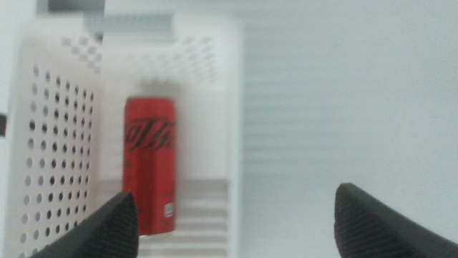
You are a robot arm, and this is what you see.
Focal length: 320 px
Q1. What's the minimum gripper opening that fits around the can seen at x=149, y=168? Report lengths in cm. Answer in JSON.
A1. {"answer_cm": 4.9}

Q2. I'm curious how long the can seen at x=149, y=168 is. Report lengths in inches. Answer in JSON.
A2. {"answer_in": 4.9}

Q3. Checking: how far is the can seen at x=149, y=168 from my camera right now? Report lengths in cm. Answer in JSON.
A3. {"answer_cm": 30.0}

